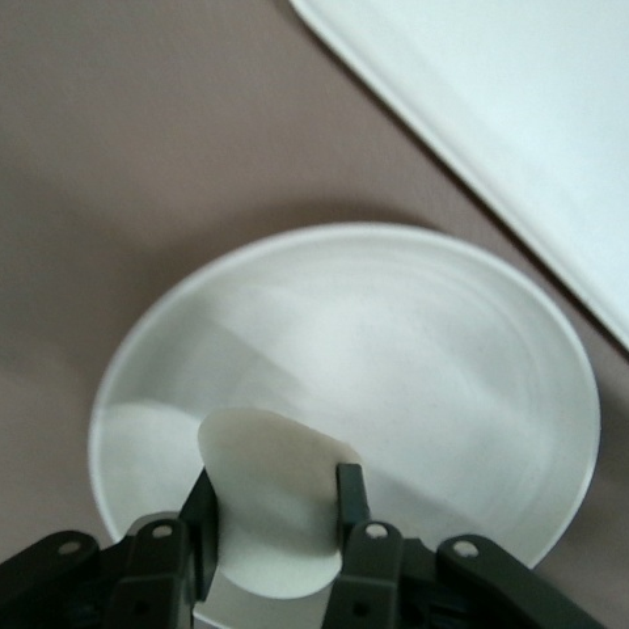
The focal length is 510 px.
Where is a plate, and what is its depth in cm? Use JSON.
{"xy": [392, 337], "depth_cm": 19.9}
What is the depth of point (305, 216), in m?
0.18
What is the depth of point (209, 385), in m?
0.20
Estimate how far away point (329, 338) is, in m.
0.20
